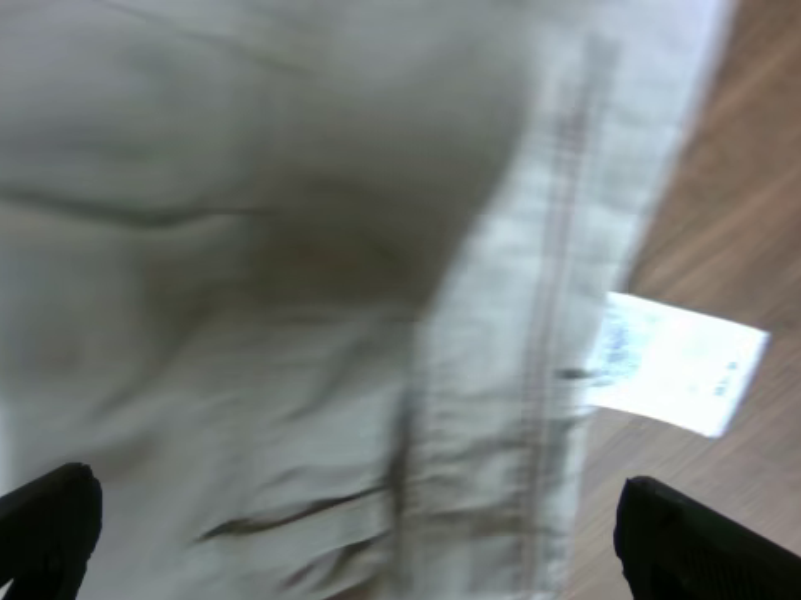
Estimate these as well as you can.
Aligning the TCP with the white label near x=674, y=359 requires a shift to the right.
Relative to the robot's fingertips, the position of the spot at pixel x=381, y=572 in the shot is lower.
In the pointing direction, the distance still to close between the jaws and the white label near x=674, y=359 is 10cm.
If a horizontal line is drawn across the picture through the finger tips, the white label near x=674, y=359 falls above it.
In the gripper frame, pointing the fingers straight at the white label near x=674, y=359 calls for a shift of 12cm to the right and 3cm down.
